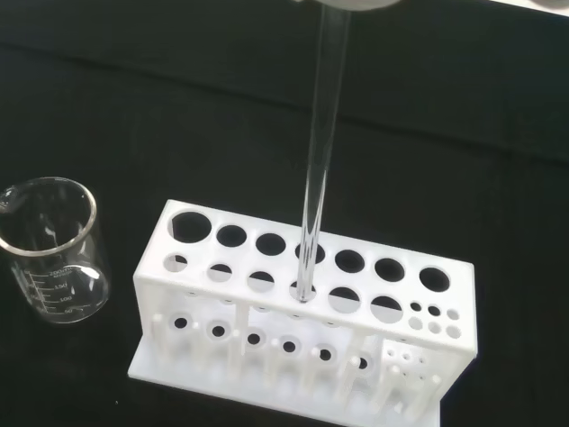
### What distance separates point <383, 15> from the camera? Use inches. A rough figure will do. Just the number.
31

### If you measured straight from point <506, 110> to point <82, 349> with a ruler, what would you get? Use inches. A rough figure will do. Just the number.
21

### Tell me the distance from the viewpoint to point <212, 160>. Use inches. A rough figure will do. Just the number.
22

### Am I right that point <432, 326> is closer to the camera than point <82, 349>, or not?
Yes

### What's the z-distance of point <153, 86> from the camera? Use inches. A rough figure will do. Just the number.
24

### What depth would a depth sensor at the camera report for point <16, 186>? Use inches. A rough figure will do. Just the number.
15

### What's the 3D distance point <153, 86> to point <383, 15>? Use inches. A rough figure will do. Just the number.
14

### Could you estimate how far point <506, 110> is from the camera? Use inches. A rough figure will do. Just the number.
26

